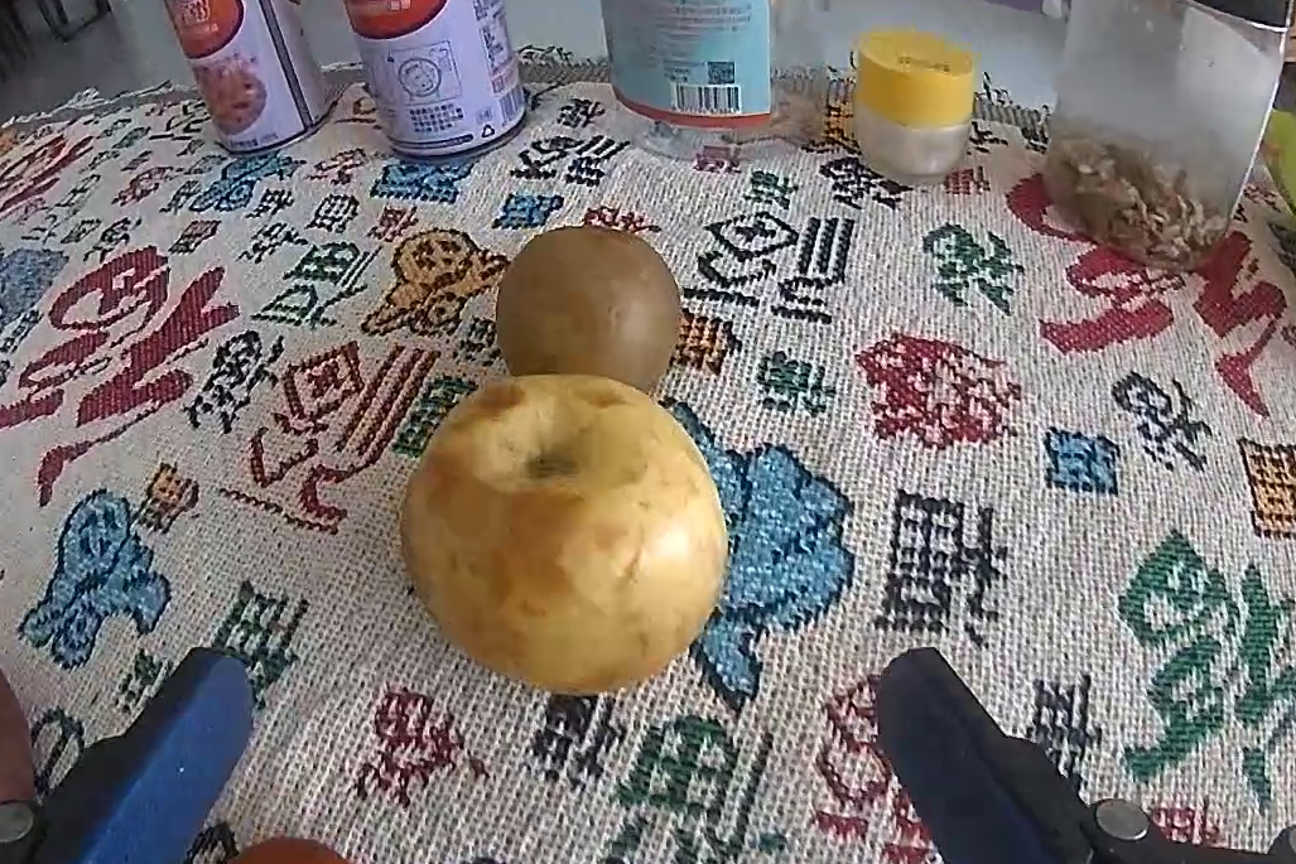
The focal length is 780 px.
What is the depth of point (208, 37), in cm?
29.8
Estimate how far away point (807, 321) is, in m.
0.22
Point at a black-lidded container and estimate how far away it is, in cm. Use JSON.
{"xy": [1166, 71], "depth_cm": 18.3}
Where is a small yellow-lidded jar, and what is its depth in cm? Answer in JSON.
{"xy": [913, 99], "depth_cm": 23.7}
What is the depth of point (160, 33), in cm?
246.0
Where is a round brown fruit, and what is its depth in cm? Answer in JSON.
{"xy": [584, 313], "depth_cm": 18.7}
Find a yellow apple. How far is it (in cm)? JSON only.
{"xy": [568, 532], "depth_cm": 13.4}
